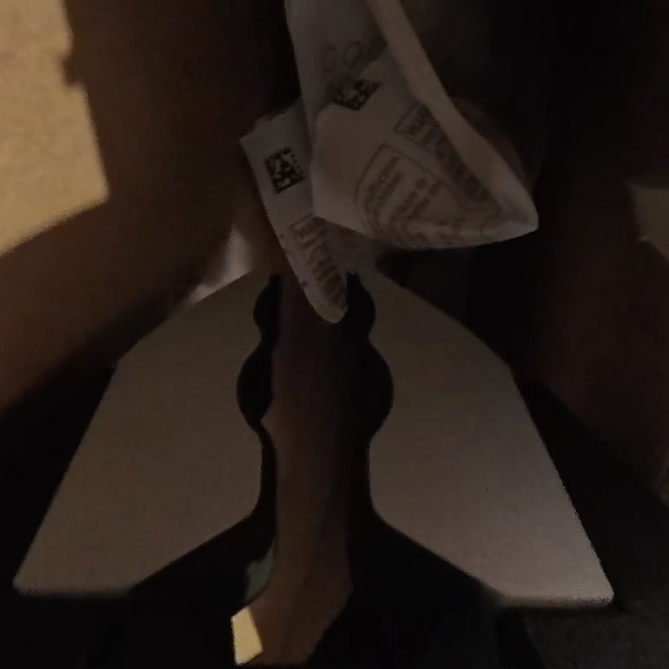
Comparing the spot at pixel x=472, y=268 with the white paper bag at x=380, y=155, the object at greater depth is the spot at pixel x=472, y=268.
Given the spot at pixel x=384, y=373 and the spot at pixel x=614, y=621, the farther one from the lens is the spot at pixel x=384, y=373.
From where the picture was taken, the spot at pixel x=401, y=98 is about 12 centimetres away.
The photo places the spot at pixel x=627, y=72 at a depth of 11 centimetres.
The distance between the camera and the spot at pixel x=226, y=209 comes out to 15 centimetres.
The distance from the camera to the spot at pixel x=328, y=392 is 23 centimetres.
The vector from the white paper bag at x=380, y=155 to the spot at pixel x=627, y=72 has a length of 5 centimetres.
